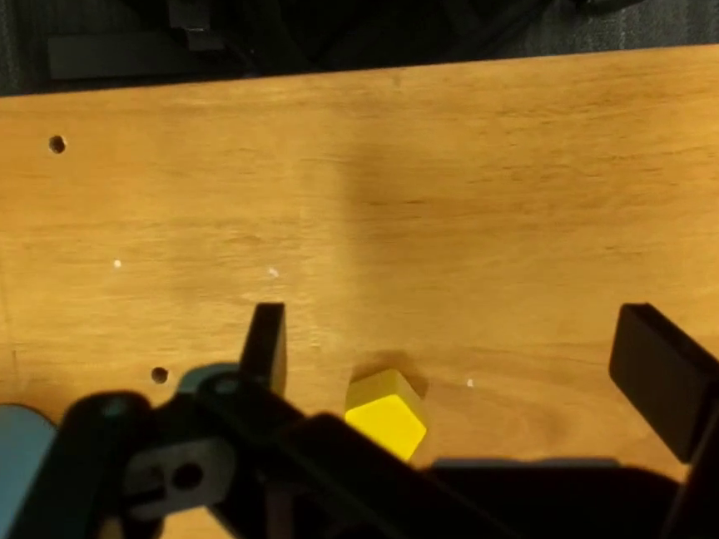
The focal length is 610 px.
pixel (x=327, y=254)–the cube @ (x=385, y=417) distance (cm) = 9
the cube @ (x=385, y=417) camera distance (cm) = 28
estimated 3D distance, pixel (x=58, y=185) to pixel (x=597, y=127) (cm) = 27
pixel (x=166, y=197) range from camera (cm) = 31
estimated depth of pixel (x=423, y=321) (cm) = 32
